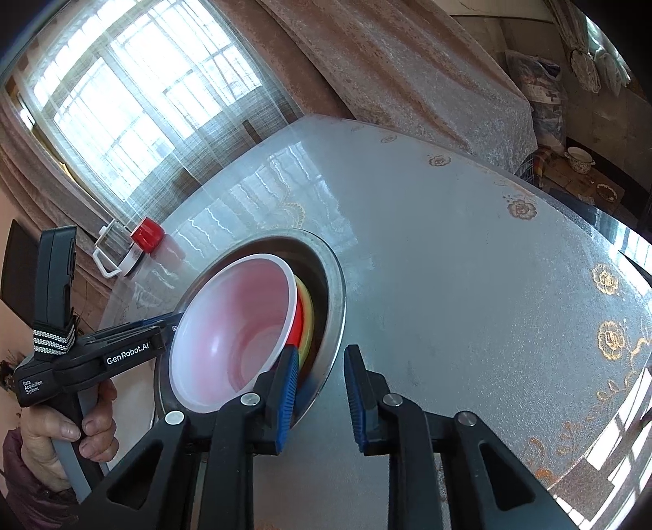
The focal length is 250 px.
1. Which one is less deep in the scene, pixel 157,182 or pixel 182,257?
pixel 182,257
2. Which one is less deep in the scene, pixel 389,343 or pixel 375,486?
pixel 375,486
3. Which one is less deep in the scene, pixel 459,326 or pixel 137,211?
pixel 459,326
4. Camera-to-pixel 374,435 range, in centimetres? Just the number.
6.6
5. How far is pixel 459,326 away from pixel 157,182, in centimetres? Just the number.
126.9
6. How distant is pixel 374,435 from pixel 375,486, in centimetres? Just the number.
8.2
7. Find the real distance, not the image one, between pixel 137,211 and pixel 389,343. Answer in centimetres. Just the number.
130.8
